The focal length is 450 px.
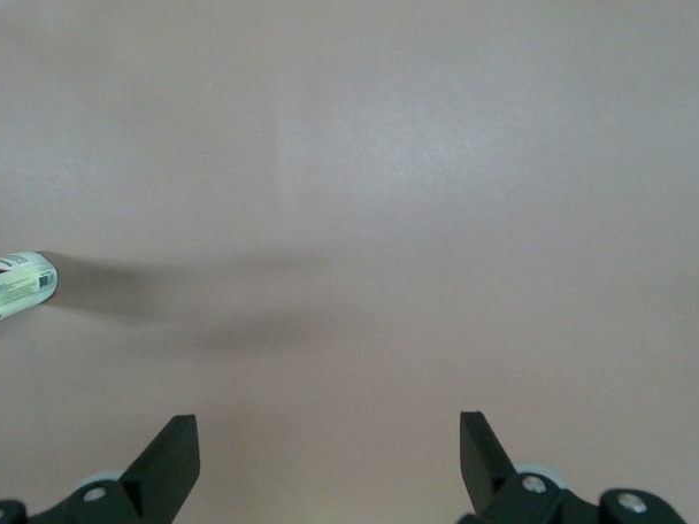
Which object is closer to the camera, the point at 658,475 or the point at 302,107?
the point at 302,107

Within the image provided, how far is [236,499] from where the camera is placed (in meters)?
0.67

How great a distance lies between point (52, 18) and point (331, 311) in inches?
20.64

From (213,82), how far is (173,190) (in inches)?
6.01

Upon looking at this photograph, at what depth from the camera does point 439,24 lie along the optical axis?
575mm

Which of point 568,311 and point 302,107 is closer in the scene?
point 302,107

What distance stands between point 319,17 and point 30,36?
370mm

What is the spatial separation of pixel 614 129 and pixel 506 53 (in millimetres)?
182

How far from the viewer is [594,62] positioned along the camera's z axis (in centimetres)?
58.3

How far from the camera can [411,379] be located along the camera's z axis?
0.65 m

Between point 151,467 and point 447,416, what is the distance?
59.8 centimetres

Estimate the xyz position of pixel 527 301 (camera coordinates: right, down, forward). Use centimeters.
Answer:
(25.4, 5.7, 63.0)

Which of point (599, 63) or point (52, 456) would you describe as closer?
point (599, 63)

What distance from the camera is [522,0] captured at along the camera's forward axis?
22.48 inches

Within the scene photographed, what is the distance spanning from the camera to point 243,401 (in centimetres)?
64.9

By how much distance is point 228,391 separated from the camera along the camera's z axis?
0.65m

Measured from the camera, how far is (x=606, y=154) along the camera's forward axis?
601 millimetres

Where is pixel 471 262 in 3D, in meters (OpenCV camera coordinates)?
(0.172, 0.001, 0.622)

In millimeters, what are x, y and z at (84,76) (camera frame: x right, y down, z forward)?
(-345, -242, 581)

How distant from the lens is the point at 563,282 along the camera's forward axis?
627 mm

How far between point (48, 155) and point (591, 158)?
0.73 metres
